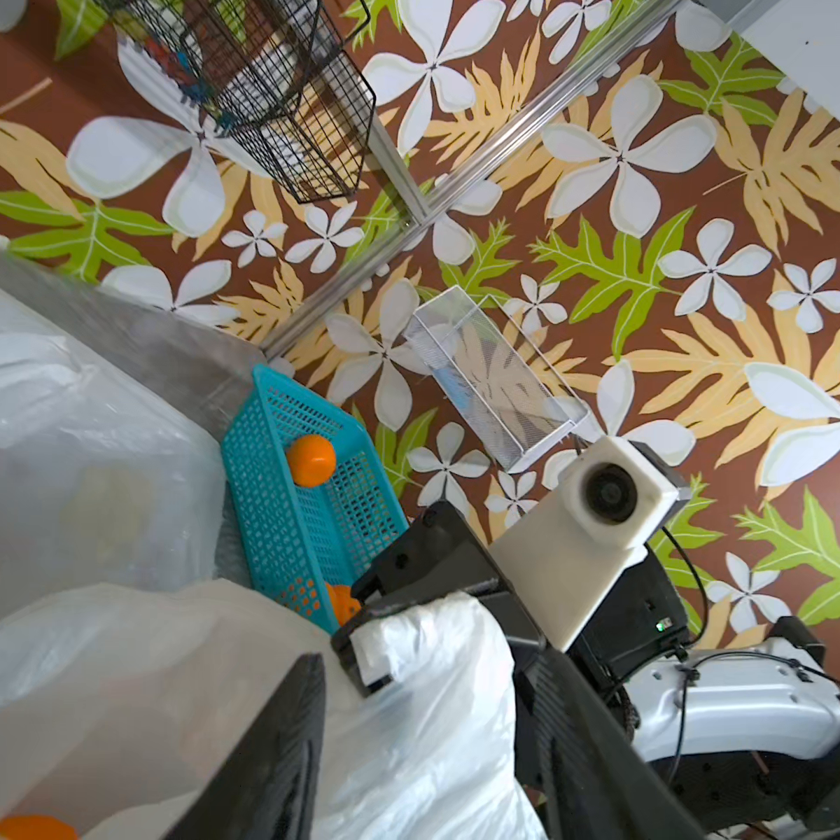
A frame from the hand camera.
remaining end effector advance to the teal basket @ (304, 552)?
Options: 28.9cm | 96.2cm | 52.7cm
28.9cm
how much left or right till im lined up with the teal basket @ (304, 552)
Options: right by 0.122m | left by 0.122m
left by 0.122m
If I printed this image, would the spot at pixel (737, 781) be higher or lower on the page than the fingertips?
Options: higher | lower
lower
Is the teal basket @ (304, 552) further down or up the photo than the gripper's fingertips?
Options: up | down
up
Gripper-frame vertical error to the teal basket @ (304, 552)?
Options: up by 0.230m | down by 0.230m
down by 0.230m
